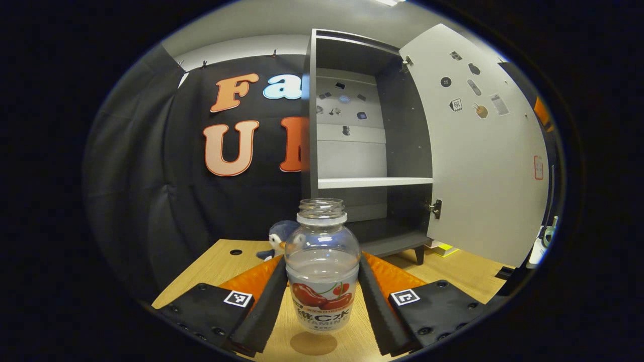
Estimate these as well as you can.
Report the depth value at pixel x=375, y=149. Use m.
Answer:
Estimated at 0.640 m.
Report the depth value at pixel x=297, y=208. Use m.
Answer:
Estimated at 0.770 m.
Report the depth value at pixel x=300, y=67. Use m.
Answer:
Estimated at 0.783 m.
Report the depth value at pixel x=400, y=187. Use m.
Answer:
Estimated at 0.556 m.
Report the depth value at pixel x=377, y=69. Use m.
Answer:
Estimated at 0.555 m.
